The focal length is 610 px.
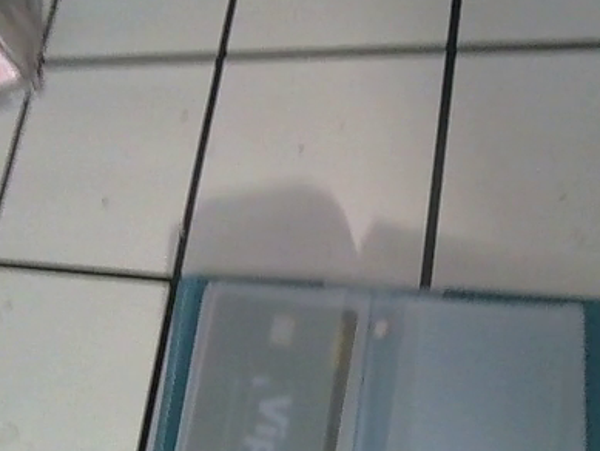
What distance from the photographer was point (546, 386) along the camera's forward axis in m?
0.182

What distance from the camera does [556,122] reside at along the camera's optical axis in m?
0.215

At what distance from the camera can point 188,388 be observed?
22.0cm

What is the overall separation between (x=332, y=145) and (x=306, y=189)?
20 mm

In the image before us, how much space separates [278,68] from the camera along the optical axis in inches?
10.34

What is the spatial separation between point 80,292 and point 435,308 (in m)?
0.149

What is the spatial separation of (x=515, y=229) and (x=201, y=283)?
0.119 m

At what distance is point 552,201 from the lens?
0.207 m

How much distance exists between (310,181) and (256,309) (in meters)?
0.055

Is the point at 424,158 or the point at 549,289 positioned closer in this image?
the point at 549,289

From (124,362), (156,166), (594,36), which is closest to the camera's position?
(594,36)

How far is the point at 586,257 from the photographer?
197 mm

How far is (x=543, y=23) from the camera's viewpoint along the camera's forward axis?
229 mm

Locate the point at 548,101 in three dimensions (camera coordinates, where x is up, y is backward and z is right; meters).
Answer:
(0.045, -0.219, 0.090)

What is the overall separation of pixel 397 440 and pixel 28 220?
0.191 m

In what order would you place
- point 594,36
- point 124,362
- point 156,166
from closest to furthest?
point 594,36 → point 124,362 → point 156,166

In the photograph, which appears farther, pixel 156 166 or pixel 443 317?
pixel 156 166

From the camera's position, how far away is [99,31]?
30.3 cm

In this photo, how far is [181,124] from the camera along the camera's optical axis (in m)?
0.270

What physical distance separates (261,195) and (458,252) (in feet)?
0.267

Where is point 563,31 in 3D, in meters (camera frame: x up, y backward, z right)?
(0.072, -0.226, 0.098)

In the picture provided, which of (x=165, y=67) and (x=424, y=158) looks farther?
(x=165, y=67)

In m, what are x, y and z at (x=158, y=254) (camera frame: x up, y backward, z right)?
(-0.012, -0.253, -0.058)
